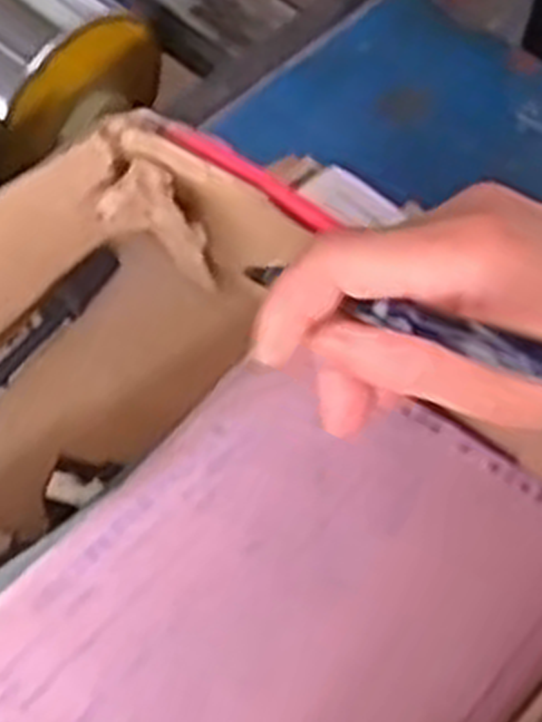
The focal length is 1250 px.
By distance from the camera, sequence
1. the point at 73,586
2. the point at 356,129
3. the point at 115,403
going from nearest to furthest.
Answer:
the point at 73,586 → the point at 115,403 → the point at 356,129

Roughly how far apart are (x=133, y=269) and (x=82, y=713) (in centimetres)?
21.2

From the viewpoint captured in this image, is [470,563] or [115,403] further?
[115,403]

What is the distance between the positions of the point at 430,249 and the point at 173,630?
0.152 metres

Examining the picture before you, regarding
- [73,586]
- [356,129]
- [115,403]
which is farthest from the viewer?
[356,129]

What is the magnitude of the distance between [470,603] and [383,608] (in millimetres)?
30

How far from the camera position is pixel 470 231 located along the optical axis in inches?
13.33

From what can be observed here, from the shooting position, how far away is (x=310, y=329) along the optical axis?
1.169 feet

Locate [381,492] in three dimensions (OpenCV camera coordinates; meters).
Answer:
(0.038, 0.047, 0.443)

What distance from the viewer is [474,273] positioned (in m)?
0.338

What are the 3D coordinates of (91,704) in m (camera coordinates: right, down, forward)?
(-0.056, 0.108, 0.381)

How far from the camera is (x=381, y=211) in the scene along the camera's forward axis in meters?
0.567

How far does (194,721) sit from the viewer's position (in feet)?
1.276

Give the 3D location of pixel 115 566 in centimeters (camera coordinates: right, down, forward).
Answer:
(-5.2, 6.9, 41.0)

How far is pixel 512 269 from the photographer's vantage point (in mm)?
339

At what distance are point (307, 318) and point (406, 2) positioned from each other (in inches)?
14.20

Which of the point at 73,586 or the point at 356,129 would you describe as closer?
the point at 73,586

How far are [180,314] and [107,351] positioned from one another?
0.120ft

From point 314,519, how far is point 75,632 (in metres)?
0.094

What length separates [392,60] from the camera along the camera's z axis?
0.633 metres

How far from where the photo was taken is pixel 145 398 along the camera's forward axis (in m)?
0.509

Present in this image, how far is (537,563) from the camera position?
0.443 metres
